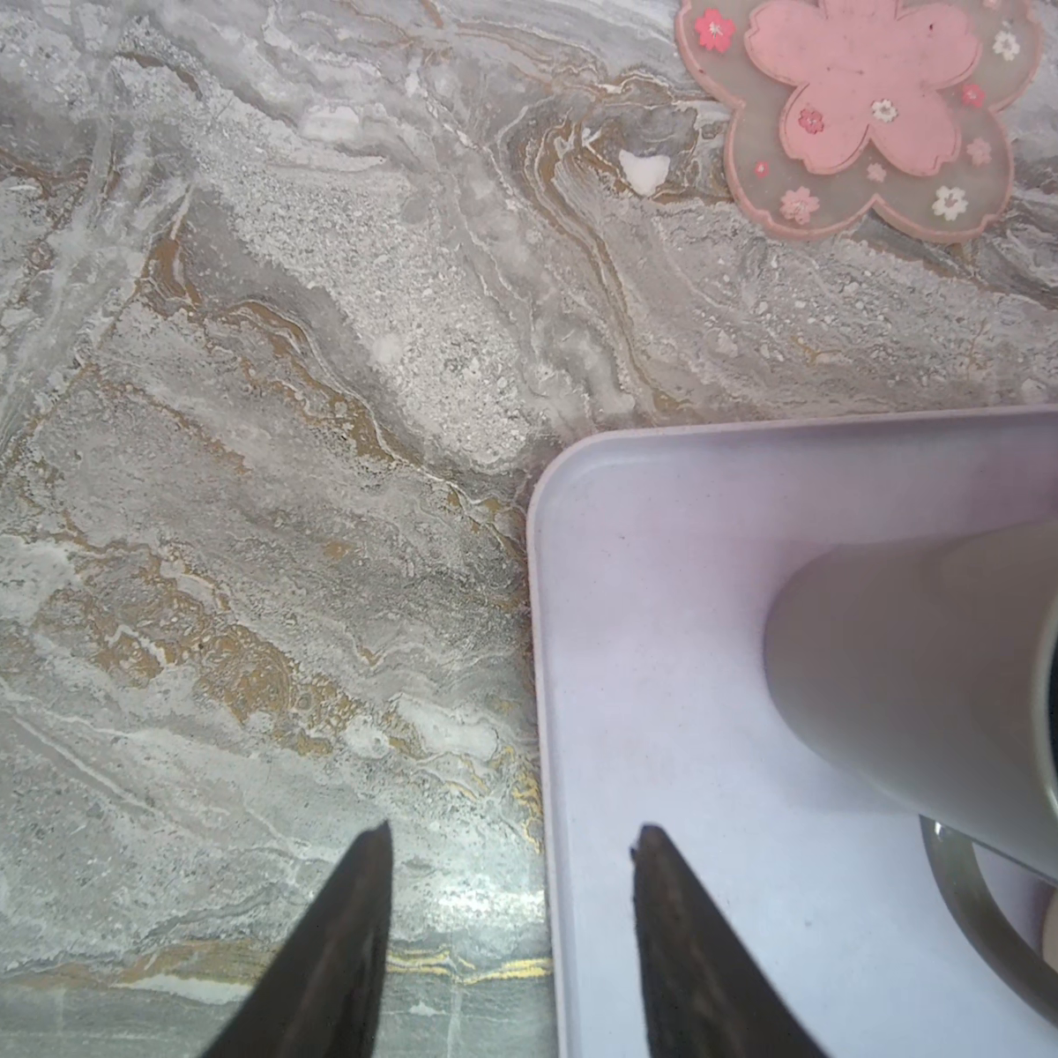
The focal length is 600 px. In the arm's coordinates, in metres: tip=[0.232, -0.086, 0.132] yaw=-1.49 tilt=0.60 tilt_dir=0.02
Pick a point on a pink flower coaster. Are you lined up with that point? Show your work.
Pink flower coaster: pixel (864, 90)
Spot straight below the gripper: (494, 714)
Error right in the picture ≈ 0.157 m
Error up in the picture ≈ 0.236 m
Picture right, in the arm's axes = (cos(yaw), sin(yaw)) = (cos(-1.49), sin(-1.49)) = (0.081, -0.997)
Picture up, in the arm's axes = (-sin(yaw), cos(yaw)) = (0.997, 0.081)
Move = error right × picture right + error up × picture up = 0.157 × (0.081, -0.997) + 0.236 × (0.997, 0.081) = (0.248, -0.137) m
Target = tip + move = (0.232, -0.086) + (0.248, -0.137) = (0.480, -0.223) m
Length of the move = √(0.248² + (-0.137)²) = 0.283 m
Lined up (within 0.02 m)? 0.283 ≥ 0.02, so no
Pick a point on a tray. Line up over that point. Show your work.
Tray: pixel (675, 523)
Spot straight below the gripper: (494, 714)
Error right in the picture ≈ 0.069 m
Error up in the picture ≈ 0.066 m
Picture right, in the arm's axes = (cos(yaw), sin(yaw)) = (cos(-1.49), sin(-1.49)) = (0.081, -0.997)
Picture up, in the arm's axes = (-sin(yaw), cos(yaw)) = (0.997, 0.081)
Move = error right × picture right + error up × picture up = 0.069 × (0.081, -0.997) + 0.066 × (0.997, 0.081) = (0.071, -0.063) m
Target = tip + move = (0.232, -0.086) + (0.071, -0.063) = (0.303, -0.149) m
Length of the move = √(0.071² + (-0.063)²) = 0.095 m
Lined up before the move (within 0.02 m)? 0.095 ≥ 0.02, so no
